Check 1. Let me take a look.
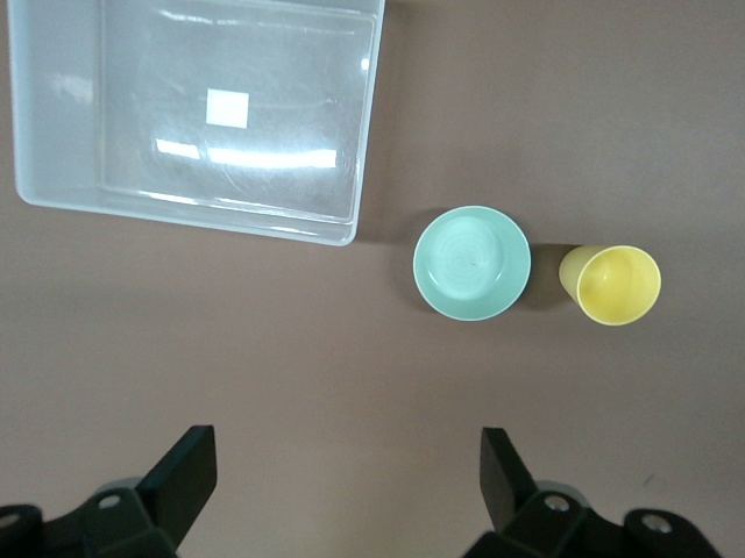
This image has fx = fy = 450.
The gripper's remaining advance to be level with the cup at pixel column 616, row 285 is 12.2 inches.
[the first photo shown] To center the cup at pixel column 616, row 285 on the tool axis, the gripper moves 10.3 inches to the right and 1.3 inches up.
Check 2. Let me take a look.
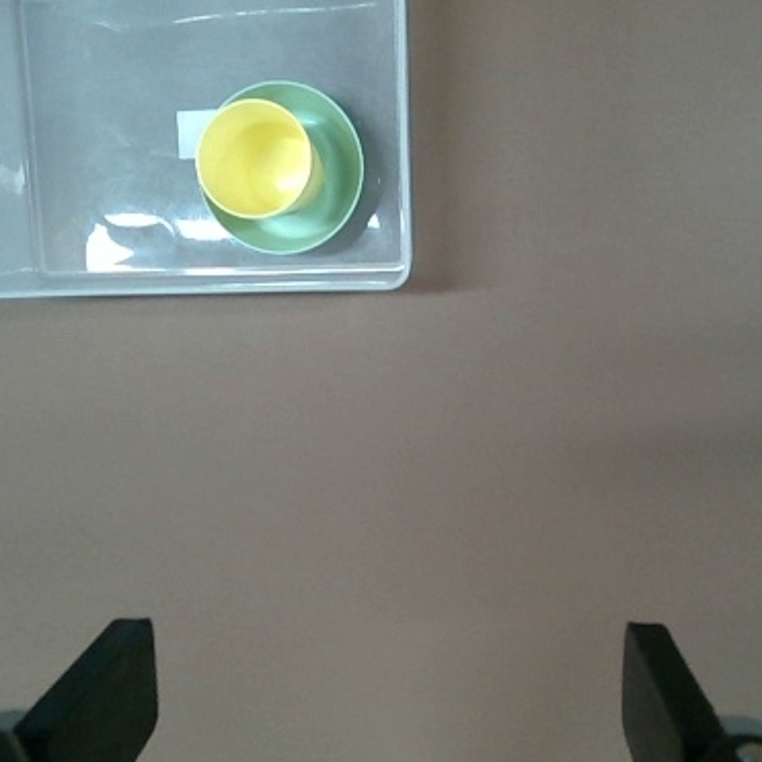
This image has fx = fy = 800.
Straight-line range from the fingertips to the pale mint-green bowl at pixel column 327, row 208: 16.9 inches.
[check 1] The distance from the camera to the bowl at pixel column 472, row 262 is 20.0 inches.
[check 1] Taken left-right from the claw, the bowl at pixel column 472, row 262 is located 4.6 inches to the right.
